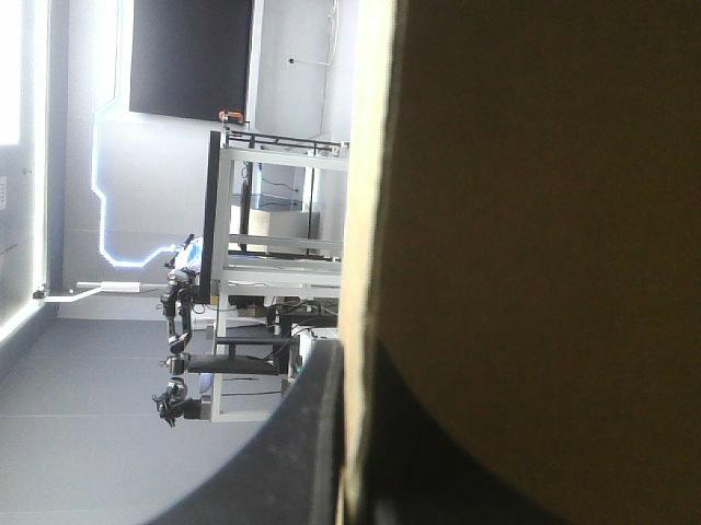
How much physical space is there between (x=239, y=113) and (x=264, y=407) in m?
2.629

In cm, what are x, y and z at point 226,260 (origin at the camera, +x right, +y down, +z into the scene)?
(-57.6, 12.2, 260.1)

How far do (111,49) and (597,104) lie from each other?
5076 millimetres

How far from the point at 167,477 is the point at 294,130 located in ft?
9.701

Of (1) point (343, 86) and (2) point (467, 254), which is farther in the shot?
(1) point (343, 86)

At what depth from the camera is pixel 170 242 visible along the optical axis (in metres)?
4.833

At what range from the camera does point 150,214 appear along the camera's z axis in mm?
4774

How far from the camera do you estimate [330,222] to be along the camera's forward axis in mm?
4466

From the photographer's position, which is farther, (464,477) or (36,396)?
(36,396)

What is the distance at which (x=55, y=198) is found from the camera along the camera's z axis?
4.534 m

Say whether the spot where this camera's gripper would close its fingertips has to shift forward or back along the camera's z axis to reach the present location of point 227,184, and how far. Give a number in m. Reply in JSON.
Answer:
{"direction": "forward", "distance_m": 2.337}

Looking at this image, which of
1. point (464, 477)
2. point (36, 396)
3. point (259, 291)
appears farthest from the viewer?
point (36, 396)

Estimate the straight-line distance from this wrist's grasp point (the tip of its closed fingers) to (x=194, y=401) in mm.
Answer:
2734

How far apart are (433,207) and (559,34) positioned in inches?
1.30

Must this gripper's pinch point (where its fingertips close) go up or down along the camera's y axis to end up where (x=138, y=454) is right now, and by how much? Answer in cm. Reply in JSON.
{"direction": "down", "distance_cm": 125.3}

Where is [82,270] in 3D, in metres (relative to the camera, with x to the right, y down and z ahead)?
(-2.301, 0.308, 4.771)

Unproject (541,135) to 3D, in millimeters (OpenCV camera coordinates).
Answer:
(32, -16, 88)

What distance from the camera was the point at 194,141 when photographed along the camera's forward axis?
15.503 ft

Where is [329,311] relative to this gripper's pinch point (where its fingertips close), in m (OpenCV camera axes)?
(-0.091, 0.368, 2.728)

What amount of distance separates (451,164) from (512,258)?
0.063 ft

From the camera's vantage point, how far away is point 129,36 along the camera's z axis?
4.469 m

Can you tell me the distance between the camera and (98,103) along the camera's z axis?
4.567 meters

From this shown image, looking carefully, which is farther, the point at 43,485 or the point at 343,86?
the point at 343,86

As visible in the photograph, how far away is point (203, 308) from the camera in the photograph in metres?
2.794

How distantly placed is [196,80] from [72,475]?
121.91 inches

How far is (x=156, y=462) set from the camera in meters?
3.162

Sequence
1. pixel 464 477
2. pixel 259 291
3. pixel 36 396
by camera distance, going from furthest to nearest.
1. pixel 36 396
2. pixel 259 291
3. pixel 464 477
